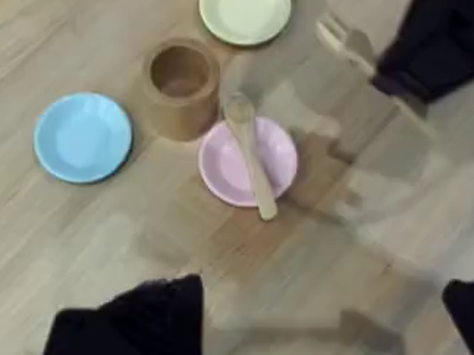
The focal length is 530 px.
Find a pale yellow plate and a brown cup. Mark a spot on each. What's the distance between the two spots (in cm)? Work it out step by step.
Pale yellow plate: at (242, 9), depth ≈ 47.1 cm
Brown cup: at (181, 65), depth ≈ 41.8 cm
Gap in the image plane ≈ 8.6 cm
Depth gap = 47.1 - 41.8 = 5.3 cm
Distance = √(gap in the image plane² + depth gap²) = √(8.6² + 5.3²) = 10.1 cm
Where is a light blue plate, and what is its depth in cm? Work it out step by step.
Pixel: (82, 140)
Edge pixels: (34, 137), (131, 137)
Span in pixels = 131 - 34 = 97 px
Real span ≈ 7.9 cm
Depth = focal length · real span / span in pixels = 530 · 7.9 / 97 = 43.2 cm
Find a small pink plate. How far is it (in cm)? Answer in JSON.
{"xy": [223, 169], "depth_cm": 43.5}
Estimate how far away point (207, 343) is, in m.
0.41
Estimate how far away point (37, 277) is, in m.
0.42
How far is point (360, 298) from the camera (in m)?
0.41
